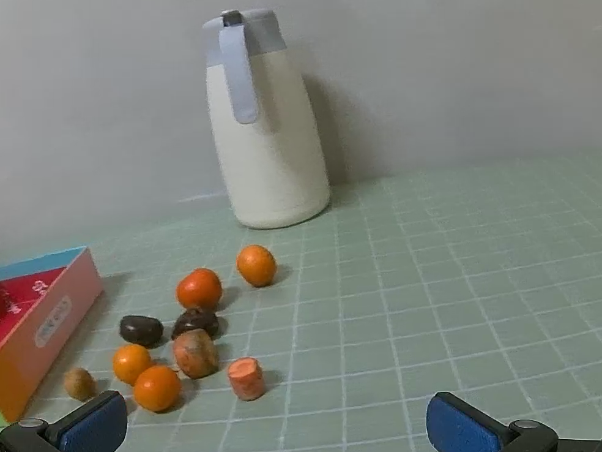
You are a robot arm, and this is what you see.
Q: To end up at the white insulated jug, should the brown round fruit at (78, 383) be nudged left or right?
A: Right.
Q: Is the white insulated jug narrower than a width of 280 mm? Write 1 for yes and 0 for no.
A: 1
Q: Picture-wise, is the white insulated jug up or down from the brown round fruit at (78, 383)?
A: Up.
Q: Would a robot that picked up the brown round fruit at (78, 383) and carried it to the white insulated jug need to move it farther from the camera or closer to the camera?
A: Farther.
